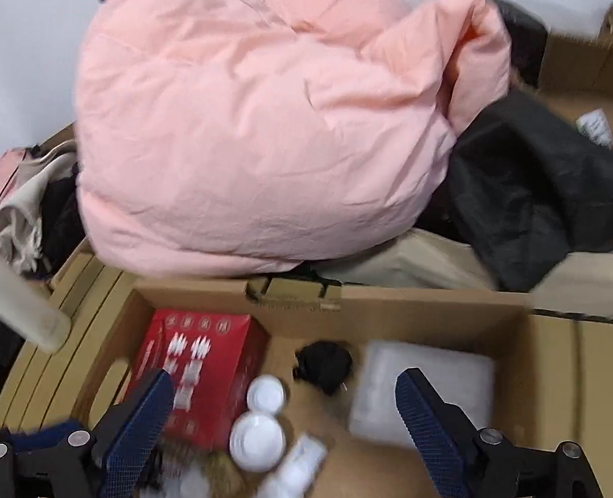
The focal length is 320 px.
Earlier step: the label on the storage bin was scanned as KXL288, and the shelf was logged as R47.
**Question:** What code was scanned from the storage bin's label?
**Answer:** KXL288

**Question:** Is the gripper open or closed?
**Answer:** It is open.

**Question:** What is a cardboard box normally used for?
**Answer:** It is used for storing or carrying things.

**Question:** I'd like to know the distance between the big pink duvet at (270, 123) and the spot at pixel (262, 397).
**Answer:** 18.7 cm

**Question:** Say the depth of the big pink duvet at (270, 123).
**Answer:** 19.4 cm

**Question:** I'd like the distance from the camera to the jars at (257, 434).
**Answer:** 19.1 cm

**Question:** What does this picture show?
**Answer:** A gripper is over an open cardboard box holding a red box, white-lidded containers and other small items, with a large pink bundle of fabric behind it.

